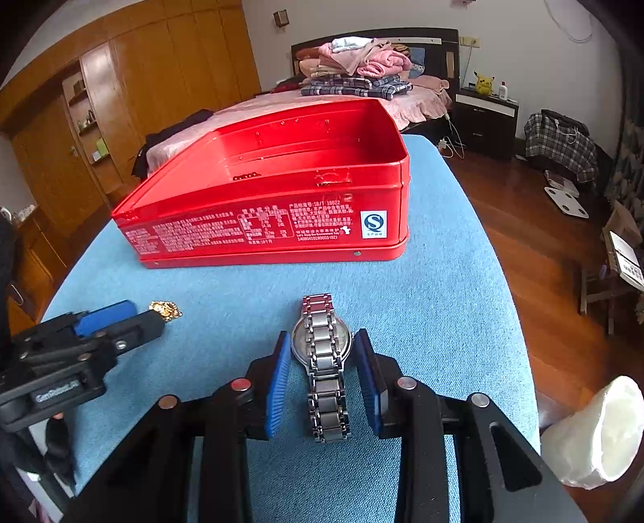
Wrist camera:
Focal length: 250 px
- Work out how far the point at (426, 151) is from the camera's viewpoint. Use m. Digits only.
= 0.302
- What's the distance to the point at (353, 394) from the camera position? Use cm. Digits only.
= 10.5
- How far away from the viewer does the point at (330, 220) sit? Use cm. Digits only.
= 14.4
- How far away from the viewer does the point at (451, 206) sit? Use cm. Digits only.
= 19.8
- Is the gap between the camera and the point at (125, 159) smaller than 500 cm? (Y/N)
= Y
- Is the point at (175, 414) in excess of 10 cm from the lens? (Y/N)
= N
